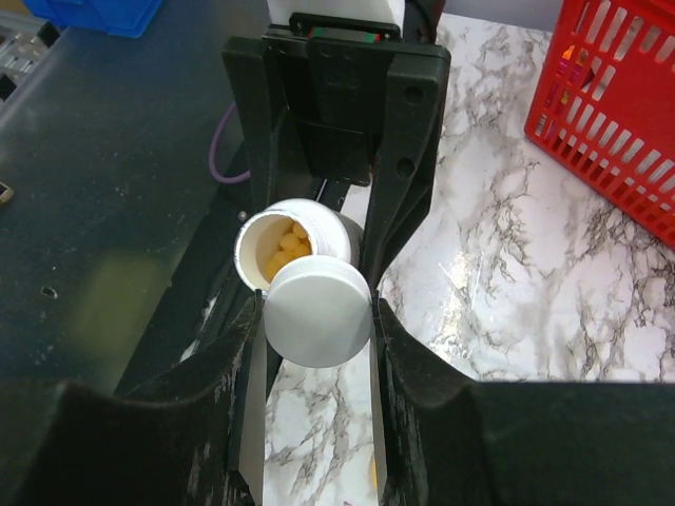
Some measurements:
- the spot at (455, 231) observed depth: 19.5 in
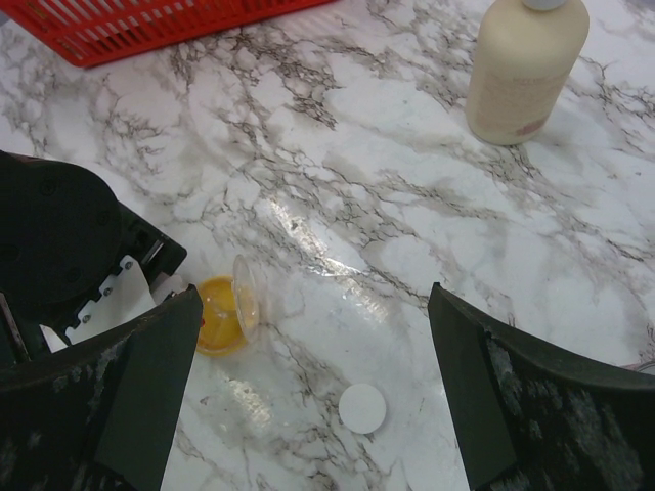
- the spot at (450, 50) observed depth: 17.5 in
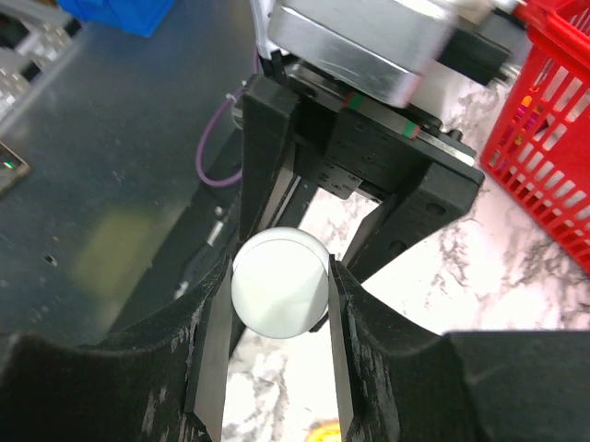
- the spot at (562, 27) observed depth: 11.5 in
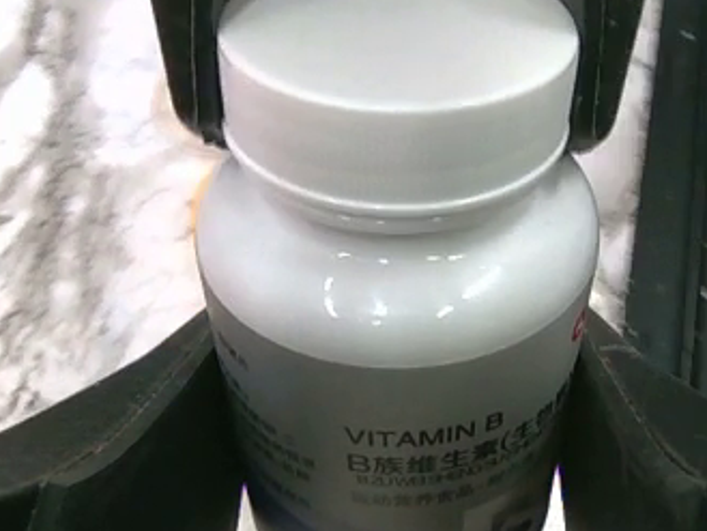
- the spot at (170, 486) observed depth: 4.1 in
